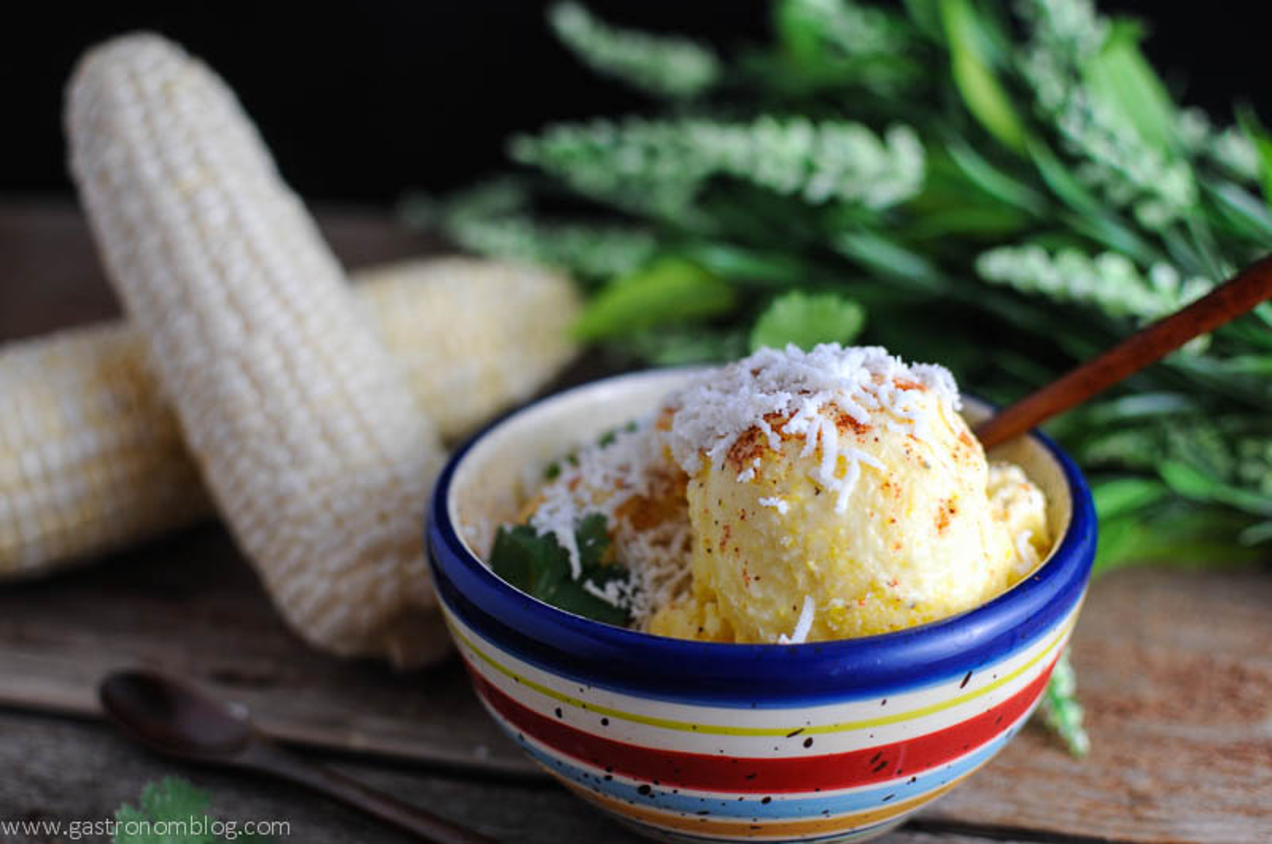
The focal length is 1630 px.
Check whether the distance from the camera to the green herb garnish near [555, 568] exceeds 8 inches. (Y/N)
Y
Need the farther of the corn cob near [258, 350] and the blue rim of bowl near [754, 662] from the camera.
the corn cob
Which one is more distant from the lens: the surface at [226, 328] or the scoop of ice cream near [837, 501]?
the surface at [226, 328]
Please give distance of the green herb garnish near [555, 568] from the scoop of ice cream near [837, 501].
2 inches
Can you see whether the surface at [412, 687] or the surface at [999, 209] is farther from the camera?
the surface at [999, 209]
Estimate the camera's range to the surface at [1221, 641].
15 inches
